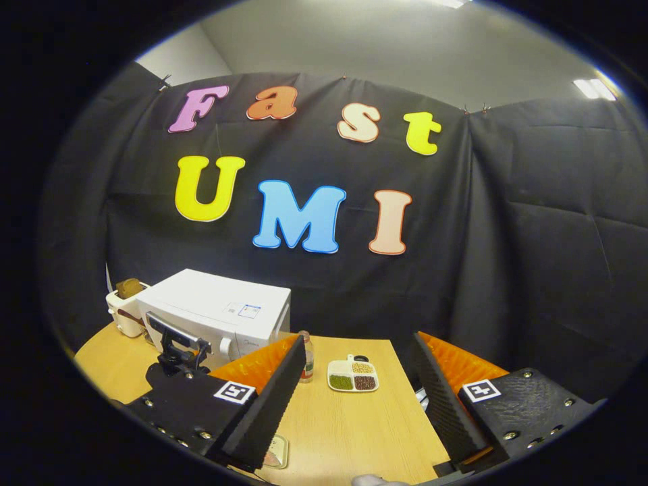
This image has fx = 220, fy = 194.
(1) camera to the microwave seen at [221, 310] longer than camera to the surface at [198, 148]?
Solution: no
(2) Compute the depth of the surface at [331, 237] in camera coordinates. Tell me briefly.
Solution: Estimated at 851 mm.
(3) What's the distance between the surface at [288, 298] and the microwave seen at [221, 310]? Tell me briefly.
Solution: roughly 237 mm
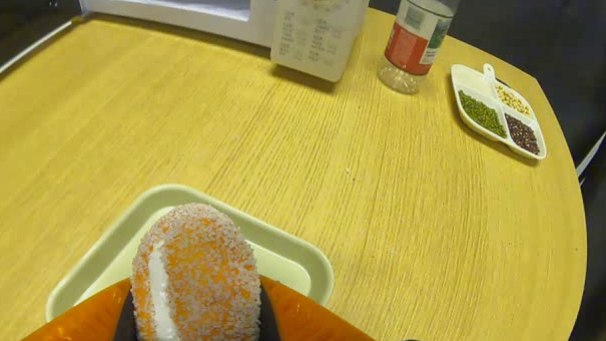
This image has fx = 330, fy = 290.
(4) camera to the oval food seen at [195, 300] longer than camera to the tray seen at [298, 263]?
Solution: no
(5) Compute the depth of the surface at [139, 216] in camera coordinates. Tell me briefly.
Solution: Estimated at 193 mm.
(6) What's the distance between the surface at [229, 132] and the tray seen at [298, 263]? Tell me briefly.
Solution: roughly 138 mm
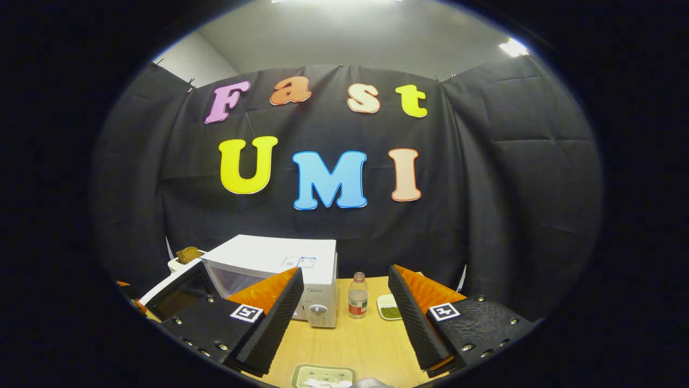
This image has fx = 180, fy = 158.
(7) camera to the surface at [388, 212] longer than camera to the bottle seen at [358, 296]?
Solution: yes
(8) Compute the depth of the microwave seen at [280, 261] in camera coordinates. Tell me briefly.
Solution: Estimated at 413 mm.
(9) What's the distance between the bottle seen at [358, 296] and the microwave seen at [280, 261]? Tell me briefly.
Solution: roughly 241 mm
